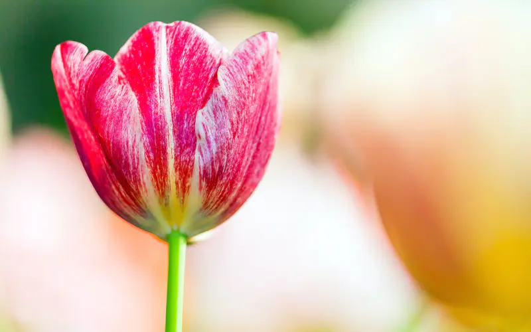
Can u tell how long the outer petal seen at (170,101) is
Report lengths in meters. Roughly is fine. Number only.
0.05
Checking: how far is the outer petal seen at (170,101) from my camera right now in meters? Roughly is fine. Number only.
0.20
